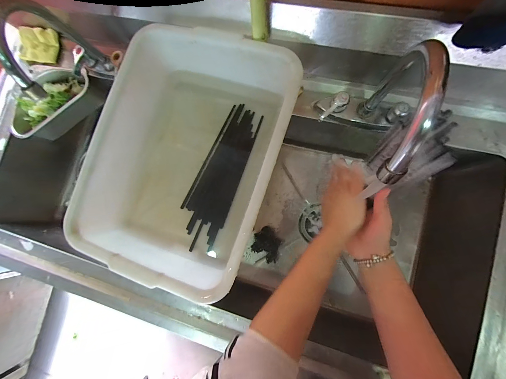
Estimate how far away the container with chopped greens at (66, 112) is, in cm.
56.0
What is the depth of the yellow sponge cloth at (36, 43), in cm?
51.4
